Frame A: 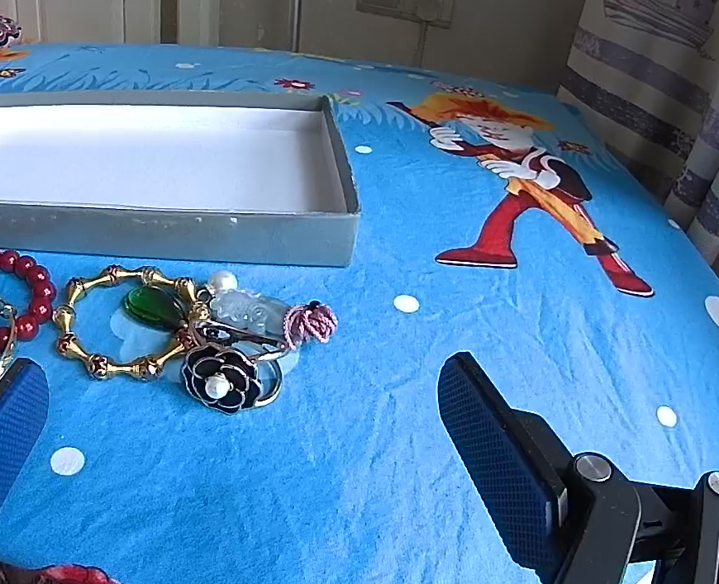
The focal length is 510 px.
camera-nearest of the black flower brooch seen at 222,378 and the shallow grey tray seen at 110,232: The black flower brooch.
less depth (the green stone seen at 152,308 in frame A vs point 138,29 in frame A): The green stone seen at 152,308 in frame A.
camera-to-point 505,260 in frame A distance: 29.8 centimetres.
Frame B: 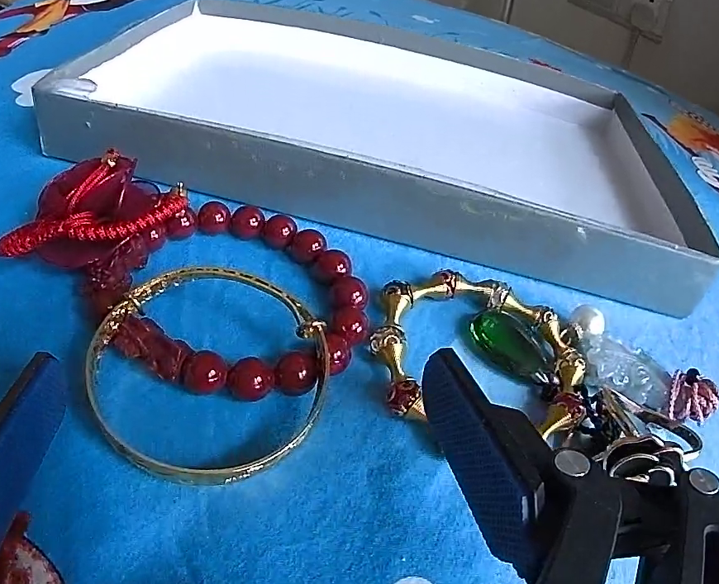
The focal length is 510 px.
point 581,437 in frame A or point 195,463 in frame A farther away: Point 581,437 in frame A.
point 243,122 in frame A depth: 36.8 centimetres.
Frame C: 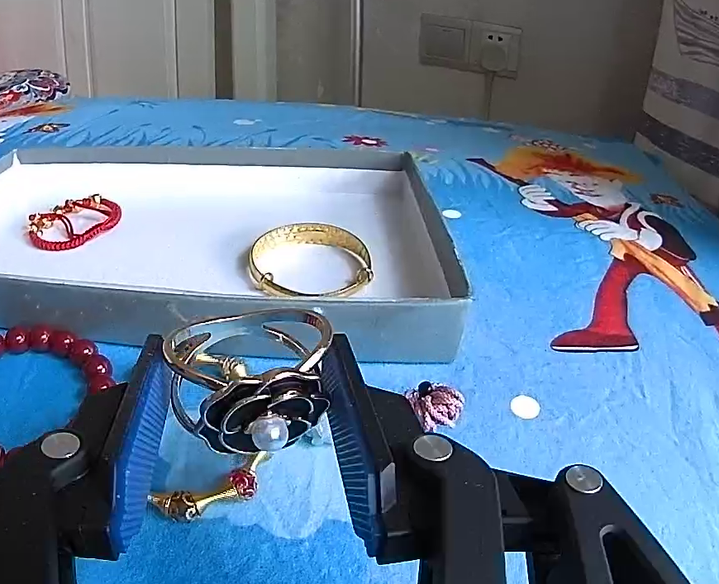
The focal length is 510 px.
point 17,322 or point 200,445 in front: Point 200,445.
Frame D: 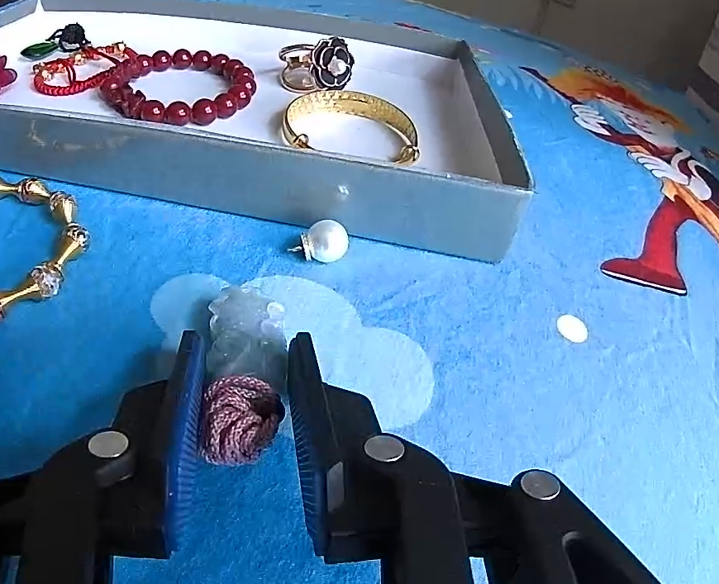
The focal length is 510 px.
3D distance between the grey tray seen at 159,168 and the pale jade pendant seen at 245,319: 7.1 centimetres.
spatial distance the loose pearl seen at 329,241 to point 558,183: 14.6 centimetres.
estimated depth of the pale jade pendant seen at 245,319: 12.9 centimetres.
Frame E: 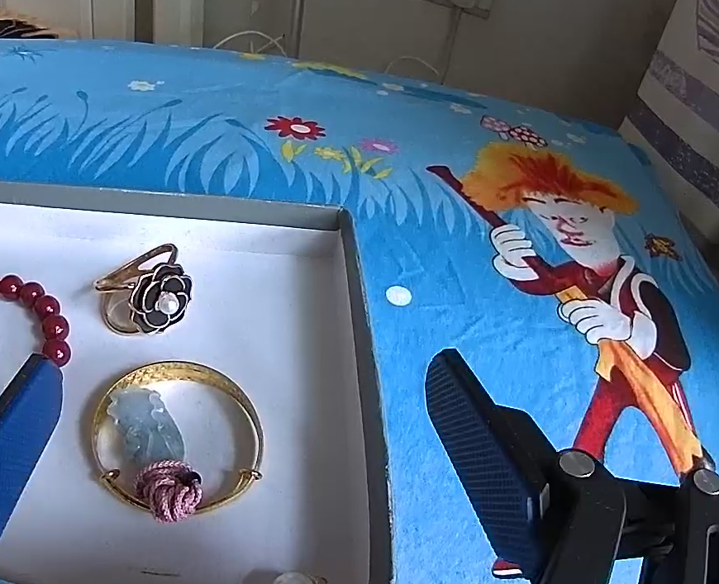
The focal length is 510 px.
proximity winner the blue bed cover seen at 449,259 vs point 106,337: Point 106,337.
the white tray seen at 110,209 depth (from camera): 21.6 centimetres.
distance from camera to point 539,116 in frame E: 46.2 centimetres.
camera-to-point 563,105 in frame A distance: 60.3 centimetres.
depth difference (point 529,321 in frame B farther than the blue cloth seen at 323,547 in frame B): 5.7 centimetres.
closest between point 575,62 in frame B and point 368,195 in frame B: Point 368,195 in frame B.
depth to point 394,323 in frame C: 19.7 centimetres.
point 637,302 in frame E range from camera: 29.4 centimetres.
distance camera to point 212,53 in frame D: 27.2 centimetres.
